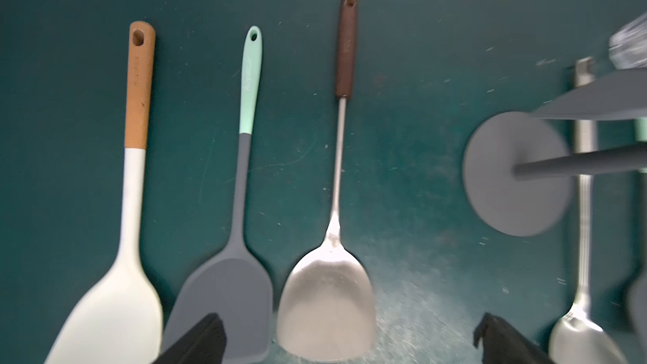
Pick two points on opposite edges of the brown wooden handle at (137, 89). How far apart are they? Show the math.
Actual span ≈ 12.2 cm
Opposite edges: (133, 147), (143, 21)
Apparent span = √((143 - 133)² + (147 - 21)²) = 126 px
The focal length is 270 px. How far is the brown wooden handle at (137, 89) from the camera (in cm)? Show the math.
Distance from the camera = focal length · actual span / apparent span = 270 · 12.2 / 126 = 26.1 cm
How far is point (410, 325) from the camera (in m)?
0.30
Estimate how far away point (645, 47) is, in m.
0.32
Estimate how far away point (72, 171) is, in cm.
27.2
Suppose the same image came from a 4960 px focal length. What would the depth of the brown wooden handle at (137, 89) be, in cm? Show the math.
Distance from the camera = focal length · actual span / apparent span = 4960 · 12.2 / 126 = 480.3 cm
